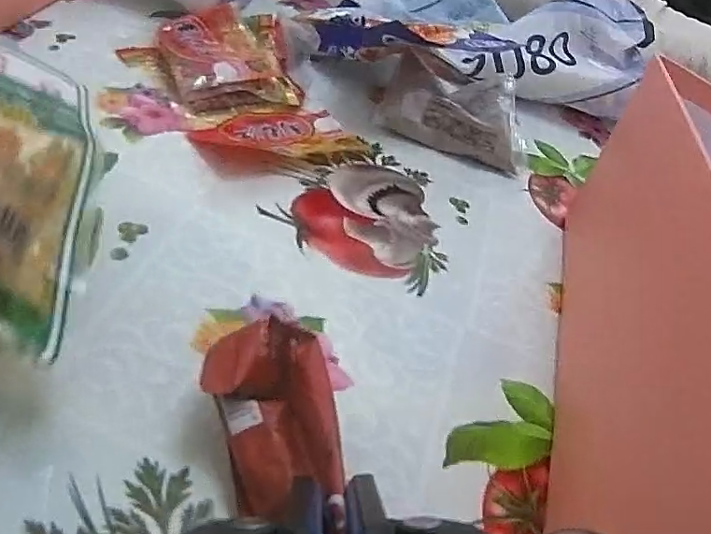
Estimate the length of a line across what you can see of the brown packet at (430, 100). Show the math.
Real span ~ 8.2 cm
Endpoints: (384, 86), (514, 128)
Span in the image = sqrt((514 - 384)**2 + (128 - 86)**2) = 137 px
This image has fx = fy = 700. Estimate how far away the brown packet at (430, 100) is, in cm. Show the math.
Depth = focal length * real span / span in the image = 700 * 8.2 / 137 = 41.9 cm
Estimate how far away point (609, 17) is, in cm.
46.1
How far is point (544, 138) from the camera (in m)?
0.463
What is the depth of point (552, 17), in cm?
45.1
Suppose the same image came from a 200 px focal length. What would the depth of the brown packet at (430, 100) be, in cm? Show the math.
Depth = focal length * real span / span in the image = 200 * 8.2 / 137 = 12.0 cm
